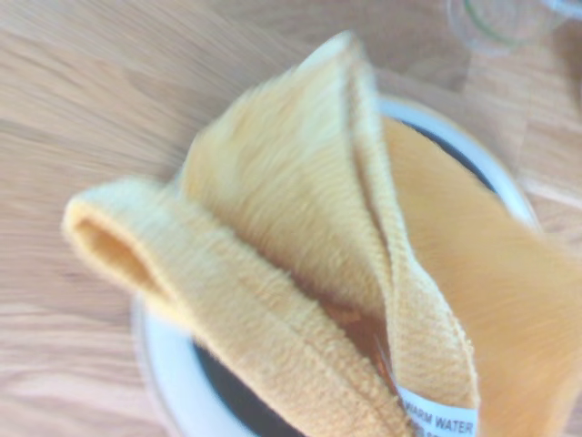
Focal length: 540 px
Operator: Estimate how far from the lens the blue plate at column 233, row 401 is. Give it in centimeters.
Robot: 31.3 cm
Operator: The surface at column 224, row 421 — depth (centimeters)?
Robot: 31.1 cm
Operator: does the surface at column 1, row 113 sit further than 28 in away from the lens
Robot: no
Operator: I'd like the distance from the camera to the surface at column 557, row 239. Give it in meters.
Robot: 0.379 m
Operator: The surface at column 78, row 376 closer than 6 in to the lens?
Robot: no
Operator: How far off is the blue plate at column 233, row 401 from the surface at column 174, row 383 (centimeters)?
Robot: 3.5 cm
